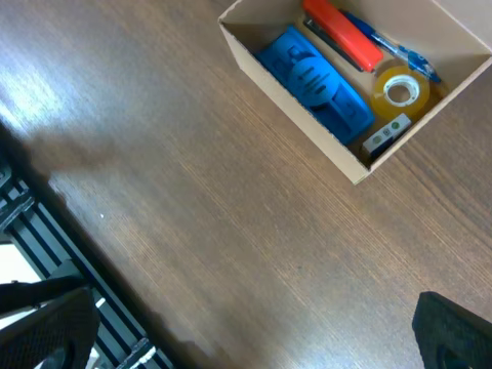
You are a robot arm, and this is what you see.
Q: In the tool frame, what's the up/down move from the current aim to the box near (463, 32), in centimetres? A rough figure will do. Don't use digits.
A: seven centimetres up
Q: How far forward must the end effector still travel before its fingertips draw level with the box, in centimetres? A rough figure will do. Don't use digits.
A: twenty-two centimetres
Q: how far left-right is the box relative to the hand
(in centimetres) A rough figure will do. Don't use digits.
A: seventeen centimetres to the right
